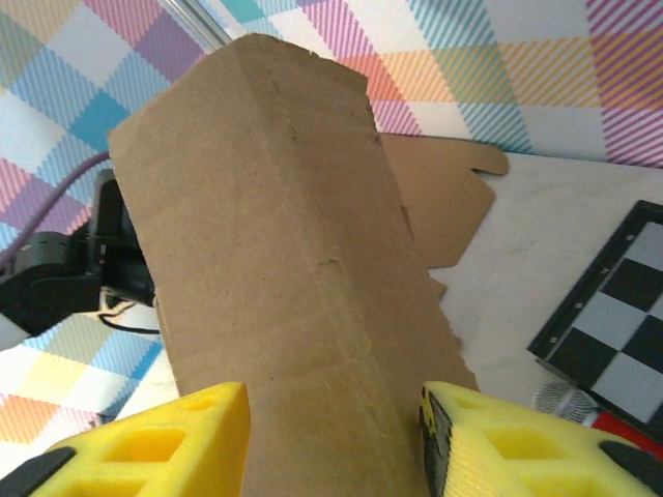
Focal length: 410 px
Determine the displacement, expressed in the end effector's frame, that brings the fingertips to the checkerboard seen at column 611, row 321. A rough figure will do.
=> It's 24 centimeters right, 14 centimeters down and 22 centimeters forward.
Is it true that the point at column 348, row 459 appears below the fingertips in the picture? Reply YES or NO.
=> YES.
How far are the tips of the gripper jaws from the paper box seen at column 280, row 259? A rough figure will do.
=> Around 4 centimeters to the paper box.
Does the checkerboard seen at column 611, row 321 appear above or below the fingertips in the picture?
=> The checkerboard seen at column 611, row 321 appears above the fingertips in the picture.
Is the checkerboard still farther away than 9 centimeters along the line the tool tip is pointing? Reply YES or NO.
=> YES
